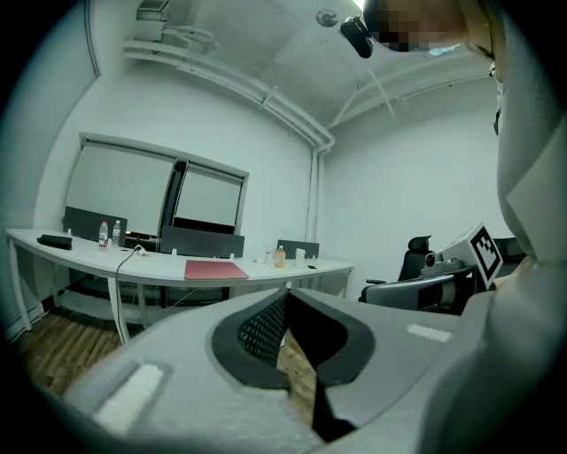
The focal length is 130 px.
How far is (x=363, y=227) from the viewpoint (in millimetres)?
1648

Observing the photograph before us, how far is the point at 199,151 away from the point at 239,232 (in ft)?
3.227

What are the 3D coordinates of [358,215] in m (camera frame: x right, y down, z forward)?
(1.030, -0.120, 1.726)

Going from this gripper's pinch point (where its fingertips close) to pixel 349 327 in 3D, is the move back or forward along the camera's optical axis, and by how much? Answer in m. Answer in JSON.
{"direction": "back", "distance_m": 0.062}

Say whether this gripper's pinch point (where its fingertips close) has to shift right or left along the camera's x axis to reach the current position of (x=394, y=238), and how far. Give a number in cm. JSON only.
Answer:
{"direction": "right", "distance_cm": 128.7}

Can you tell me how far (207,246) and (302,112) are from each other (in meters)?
2.029

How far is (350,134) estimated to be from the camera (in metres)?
1.929

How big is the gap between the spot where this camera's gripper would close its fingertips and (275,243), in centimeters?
162.5

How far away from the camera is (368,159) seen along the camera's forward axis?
5.425 ft

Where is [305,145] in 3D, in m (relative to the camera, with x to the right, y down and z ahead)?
(0.369, -1.409, 2.177)

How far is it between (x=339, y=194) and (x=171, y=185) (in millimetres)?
2263

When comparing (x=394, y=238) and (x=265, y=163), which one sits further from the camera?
(x=265, y=163)

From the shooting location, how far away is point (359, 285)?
155.2 centimetres

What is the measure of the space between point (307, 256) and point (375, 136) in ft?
6.913

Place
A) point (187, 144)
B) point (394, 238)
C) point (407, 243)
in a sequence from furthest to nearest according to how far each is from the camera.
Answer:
point (394, 238), point (407, 243), point (187, 144)

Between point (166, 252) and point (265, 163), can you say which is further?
point (265, 163)

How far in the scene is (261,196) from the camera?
63.48 inches

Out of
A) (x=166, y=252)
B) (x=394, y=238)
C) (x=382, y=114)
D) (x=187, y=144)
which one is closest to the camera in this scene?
(x=166, y=252)

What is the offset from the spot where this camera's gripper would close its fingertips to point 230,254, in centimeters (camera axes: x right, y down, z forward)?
(-55.2, 24.6, 117.1)

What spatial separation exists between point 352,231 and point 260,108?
2164 mm

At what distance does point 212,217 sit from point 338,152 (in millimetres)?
2248

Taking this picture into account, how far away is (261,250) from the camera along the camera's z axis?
1.584 metres

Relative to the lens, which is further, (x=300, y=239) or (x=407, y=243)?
(x=300, y=239)

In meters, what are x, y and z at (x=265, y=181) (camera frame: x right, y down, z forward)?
(-0.245, -0.552, 1.652)

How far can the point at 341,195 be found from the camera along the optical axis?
6.501ft

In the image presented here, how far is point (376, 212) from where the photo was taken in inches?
60.35

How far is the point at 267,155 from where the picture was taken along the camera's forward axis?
1680mm
